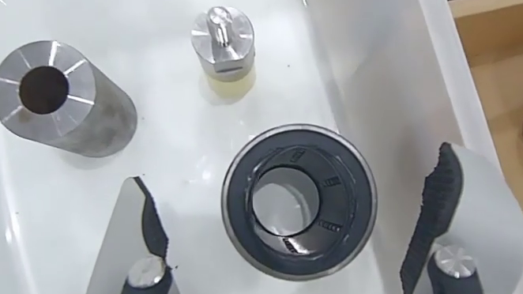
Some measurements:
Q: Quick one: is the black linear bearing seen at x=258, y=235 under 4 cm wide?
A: no
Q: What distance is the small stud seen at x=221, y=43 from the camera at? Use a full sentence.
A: Measured from the camera, the small stud seen at x=221, y=43 is 14.9 cm away.
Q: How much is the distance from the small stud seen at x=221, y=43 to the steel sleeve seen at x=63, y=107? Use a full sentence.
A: Measured point to point, the small stud seen at x=221, y=43 and the steel sleeve seen at x=63, y=107 are 6.2 cm apart.
